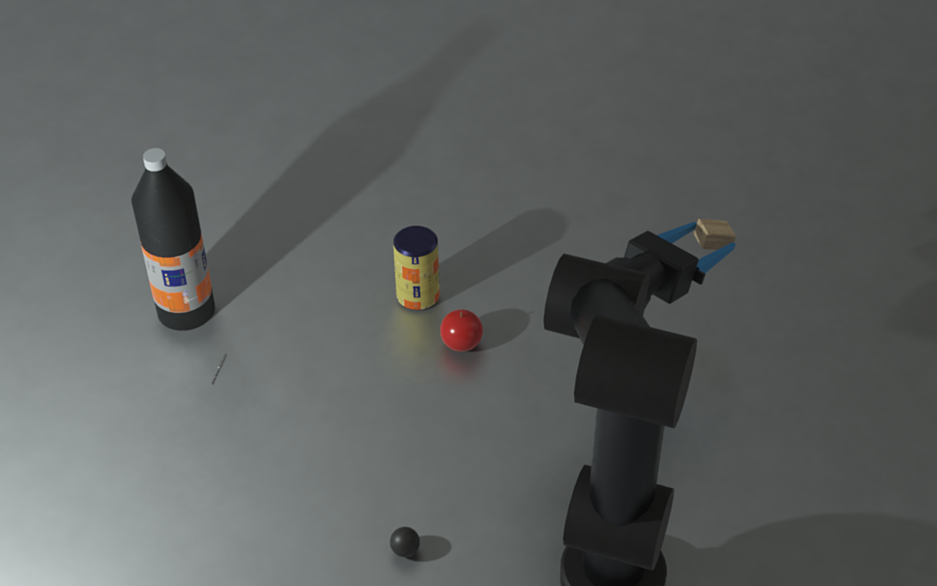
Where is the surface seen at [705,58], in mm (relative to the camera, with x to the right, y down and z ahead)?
(425, -421, 2755)

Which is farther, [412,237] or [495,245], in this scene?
[495,245]

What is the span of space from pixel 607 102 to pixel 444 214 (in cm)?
39.6

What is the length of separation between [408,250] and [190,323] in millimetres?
349

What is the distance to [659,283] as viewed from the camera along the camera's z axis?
2.061m

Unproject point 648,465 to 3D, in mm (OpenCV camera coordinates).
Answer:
(209, 199, 1776)

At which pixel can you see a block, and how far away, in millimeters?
(714, 234), 2192 millimeters

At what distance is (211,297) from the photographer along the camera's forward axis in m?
2.311

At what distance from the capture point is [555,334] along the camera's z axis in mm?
2298

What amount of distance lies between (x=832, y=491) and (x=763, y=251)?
46.5 cm

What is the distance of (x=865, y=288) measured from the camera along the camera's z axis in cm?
235.7

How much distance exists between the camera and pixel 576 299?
1.935 metres

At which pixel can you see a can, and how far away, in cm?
[416,267], 226.3 cm

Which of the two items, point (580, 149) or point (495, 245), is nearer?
point (495, 245)

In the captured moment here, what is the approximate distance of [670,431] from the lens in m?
2.168

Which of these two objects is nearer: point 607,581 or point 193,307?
point 607,581

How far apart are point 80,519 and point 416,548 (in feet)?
1.516

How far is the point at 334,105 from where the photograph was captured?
2672 mm

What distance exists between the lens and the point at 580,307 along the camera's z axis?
6.239 feet
